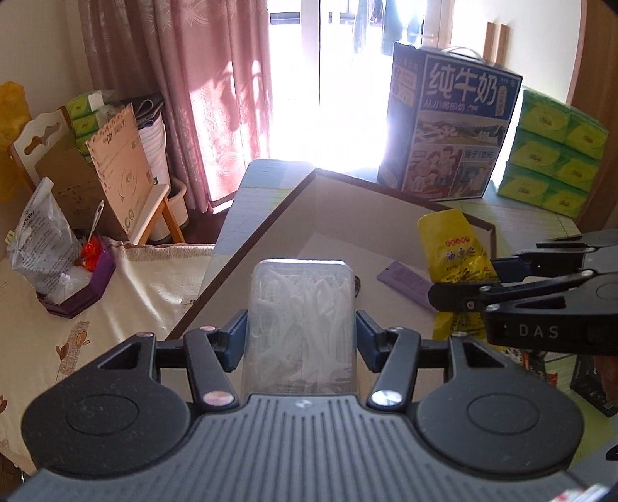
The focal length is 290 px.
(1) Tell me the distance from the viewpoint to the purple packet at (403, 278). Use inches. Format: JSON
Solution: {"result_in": 14.9}
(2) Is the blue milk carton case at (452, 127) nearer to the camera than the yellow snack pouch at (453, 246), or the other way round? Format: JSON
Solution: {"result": "yellow snack pouch"}
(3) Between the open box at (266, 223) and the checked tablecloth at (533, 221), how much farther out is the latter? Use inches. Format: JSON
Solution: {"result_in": 7.0}
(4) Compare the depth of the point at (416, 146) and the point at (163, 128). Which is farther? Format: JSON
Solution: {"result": "point at (163, 128)"}
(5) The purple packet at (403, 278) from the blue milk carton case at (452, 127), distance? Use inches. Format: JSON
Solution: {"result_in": 10.2}
